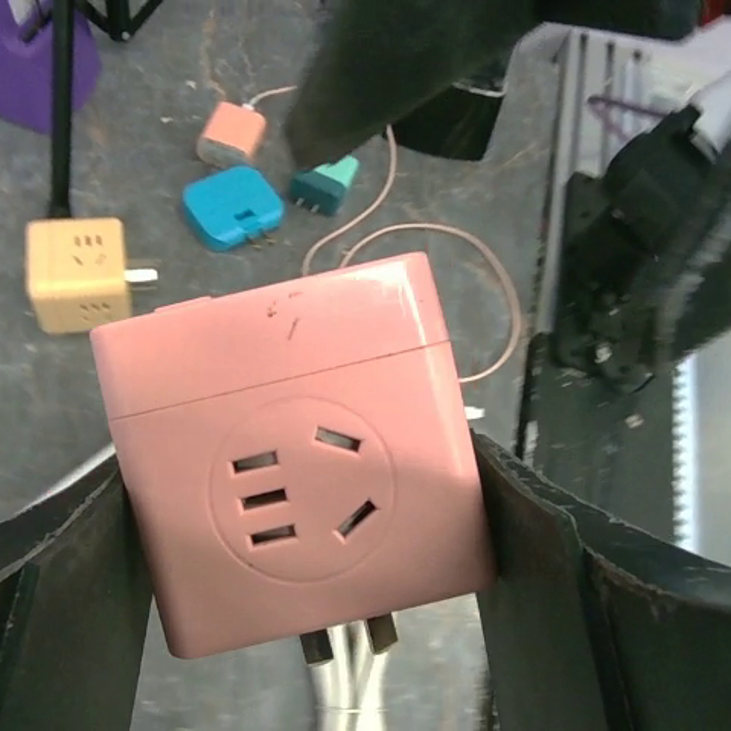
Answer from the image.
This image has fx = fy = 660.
The blue plastic plug at column 232, row 201 lies ahead of the gripper tips, along the gripper axis, by 32.7 centimeters.
The lateral move that lines the hand up with the blue plastic plug at column 232, row 201 is 6.6 centimeters left.
